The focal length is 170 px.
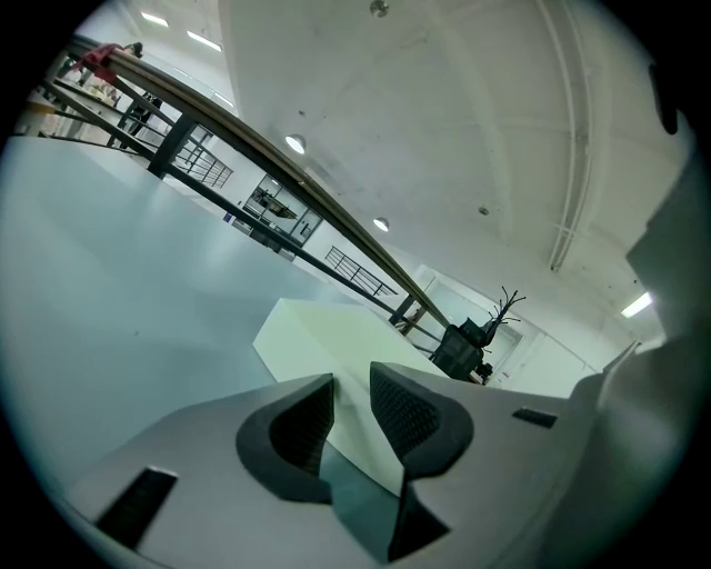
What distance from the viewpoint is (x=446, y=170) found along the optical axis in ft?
8.44

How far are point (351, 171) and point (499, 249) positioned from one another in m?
4.26

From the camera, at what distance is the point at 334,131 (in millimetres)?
3105

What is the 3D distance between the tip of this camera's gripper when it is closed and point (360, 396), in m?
0.03

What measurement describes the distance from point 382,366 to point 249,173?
7.40 m

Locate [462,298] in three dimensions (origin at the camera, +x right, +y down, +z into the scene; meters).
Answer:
(3.498, 0.474, 4.977)

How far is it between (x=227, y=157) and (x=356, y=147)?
12.893 feet

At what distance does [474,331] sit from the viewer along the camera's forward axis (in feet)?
4.56

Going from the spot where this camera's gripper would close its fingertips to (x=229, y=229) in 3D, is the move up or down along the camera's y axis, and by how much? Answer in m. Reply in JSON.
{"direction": "up", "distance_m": 0.191}

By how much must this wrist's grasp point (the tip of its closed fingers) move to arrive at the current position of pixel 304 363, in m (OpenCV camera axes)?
(-0.051, 0.014, 0.019)

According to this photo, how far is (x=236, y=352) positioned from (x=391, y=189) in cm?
463.1

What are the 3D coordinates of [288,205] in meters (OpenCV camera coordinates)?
(-2.758, -3.208, 6.161)

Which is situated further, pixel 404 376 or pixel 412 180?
pixel 412 180

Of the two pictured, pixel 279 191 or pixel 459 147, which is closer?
pixel 459 147

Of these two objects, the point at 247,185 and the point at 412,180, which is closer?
the point at 412,180

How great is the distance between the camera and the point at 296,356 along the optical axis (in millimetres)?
132

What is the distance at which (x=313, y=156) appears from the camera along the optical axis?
4.25 metres

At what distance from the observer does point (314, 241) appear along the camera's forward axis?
6.93 metres

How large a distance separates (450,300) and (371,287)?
9.005 ft

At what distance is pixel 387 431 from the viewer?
0.08 metres

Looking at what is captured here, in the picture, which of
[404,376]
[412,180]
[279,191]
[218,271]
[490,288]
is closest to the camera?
[404,376]

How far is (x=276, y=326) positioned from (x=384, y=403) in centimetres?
10.9

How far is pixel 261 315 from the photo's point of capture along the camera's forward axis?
19.1 centimetres

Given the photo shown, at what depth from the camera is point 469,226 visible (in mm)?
3266

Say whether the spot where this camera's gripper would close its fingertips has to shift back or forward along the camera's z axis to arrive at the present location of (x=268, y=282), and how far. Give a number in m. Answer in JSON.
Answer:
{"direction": "forward", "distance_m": 0.170}

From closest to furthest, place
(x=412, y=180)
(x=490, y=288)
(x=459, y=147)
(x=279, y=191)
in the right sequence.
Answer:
1. (x=459, y=147)
2. (x=412, y=180)
3. (x=490, y=288)
4. (x=279, y=191)

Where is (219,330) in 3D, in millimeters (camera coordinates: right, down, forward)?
(-122, 42, 122)
